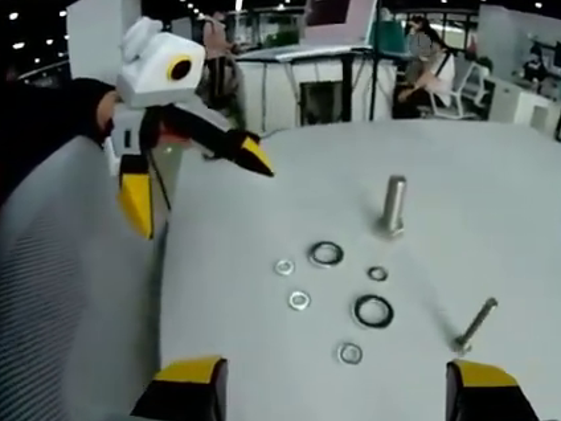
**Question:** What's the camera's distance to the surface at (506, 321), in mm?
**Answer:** Around 174 millimetres.

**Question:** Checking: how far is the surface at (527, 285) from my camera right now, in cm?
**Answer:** Around 19.9 centimetres.

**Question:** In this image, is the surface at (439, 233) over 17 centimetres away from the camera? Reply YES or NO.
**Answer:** YES.

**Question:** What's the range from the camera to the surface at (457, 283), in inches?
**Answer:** Around 8.6 inches.

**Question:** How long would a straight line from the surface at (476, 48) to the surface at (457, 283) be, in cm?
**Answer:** Around 442.5 centimetres.

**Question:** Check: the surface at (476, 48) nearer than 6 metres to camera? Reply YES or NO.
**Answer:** YES.

